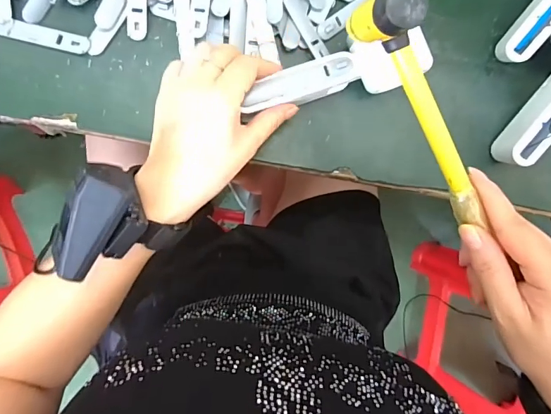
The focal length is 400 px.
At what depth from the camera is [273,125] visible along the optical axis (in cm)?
29.8

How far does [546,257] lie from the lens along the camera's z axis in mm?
223

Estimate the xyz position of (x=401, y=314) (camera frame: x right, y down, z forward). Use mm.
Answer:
(330, 273, 1057)

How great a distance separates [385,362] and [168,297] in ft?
0.953

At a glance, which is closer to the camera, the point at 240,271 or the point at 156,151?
the point at 156,151

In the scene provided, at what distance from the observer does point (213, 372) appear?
21.9 cm

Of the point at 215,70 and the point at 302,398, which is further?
the point at 215,70

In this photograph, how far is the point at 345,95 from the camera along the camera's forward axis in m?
0.337

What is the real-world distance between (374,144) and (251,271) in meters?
0.226

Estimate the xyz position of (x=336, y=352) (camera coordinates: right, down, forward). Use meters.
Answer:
(0.038, 0.087, 0.252)

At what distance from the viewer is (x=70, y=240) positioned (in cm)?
24.0

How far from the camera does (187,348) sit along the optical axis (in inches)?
9.01

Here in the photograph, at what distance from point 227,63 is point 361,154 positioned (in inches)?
5.71

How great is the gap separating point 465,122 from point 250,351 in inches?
10.96

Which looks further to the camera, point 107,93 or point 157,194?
point 107,93

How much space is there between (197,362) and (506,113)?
341mm

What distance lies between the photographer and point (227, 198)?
1.066 metres

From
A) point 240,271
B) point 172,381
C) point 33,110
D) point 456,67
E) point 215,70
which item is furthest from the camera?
point 240,271

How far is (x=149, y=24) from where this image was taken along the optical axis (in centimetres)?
32.4

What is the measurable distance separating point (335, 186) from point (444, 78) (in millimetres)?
205

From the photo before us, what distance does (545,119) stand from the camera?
0.316 meters

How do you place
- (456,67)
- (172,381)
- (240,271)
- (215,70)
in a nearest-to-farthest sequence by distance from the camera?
(172,381) < (215,70) < (456,67) < (240,271)

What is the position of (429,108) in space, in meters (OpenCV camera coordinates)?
(0.092, -0.059, 0.227)
